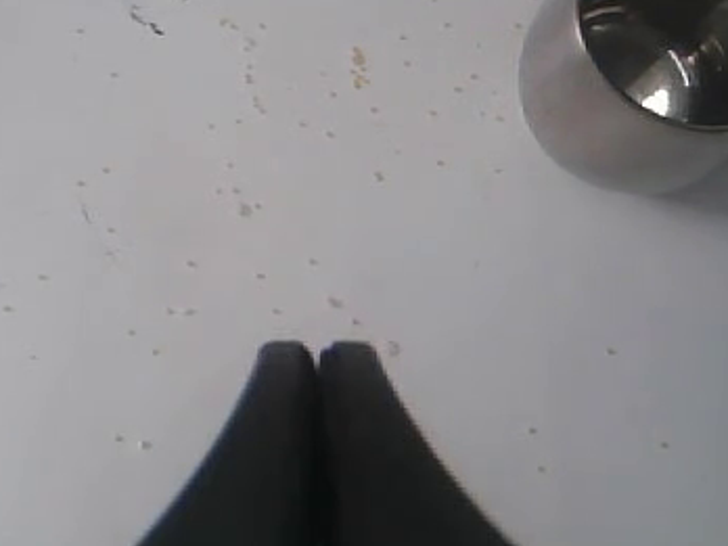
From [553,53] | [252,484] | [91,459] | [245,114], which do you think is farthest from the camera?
[245,114]

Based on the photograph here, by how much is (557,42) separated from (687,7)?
0.06 meters

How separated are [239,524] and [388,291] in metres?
0.25

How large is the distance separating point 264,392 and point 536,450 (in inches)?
9.11

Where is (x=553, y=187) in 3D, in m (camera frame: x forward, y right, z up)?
(0.340, 0.062, 0.028)

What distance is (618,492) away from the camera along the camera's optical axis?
322mm

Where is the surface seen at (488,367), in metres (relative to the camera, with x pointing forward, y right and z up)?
(0.327, 0.038, -0.028)

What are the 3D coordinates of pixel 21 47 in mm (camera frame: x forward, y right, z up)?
(333, -114, 75)

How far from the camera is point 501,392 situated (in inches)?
12.81

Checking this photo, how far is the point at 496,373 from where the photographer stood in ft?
1.07

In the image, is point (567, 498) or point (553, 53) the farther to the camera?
point (567, 498)

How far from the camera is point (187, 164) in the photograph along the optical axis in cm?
33.1

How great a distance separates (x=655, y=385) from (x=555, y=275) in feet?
0.14

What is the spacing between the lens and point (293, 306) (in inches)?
12.79

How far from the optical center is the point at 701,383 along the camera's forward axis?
0.33 meters

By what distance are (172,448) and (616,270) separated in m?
0.15

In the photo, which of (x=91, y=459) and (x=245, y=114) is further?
(x=245, y=114)

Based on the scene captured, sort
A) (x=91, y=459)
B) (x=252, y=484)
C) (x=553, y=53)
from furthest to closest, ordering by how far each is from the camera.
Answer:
(x=91, y=459)
(x=553, y=53)
(x=252, y=484)

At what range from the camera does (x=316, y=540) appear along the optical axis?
9.8 centimetres

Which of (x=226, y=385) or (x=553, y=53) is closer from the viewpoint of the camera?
(x=553, y=53)

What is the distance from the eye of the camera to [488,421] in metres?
0.32

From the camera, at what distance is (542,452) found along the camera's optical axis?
12.71 inches

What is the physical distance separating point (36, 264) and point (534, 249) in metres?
0.16
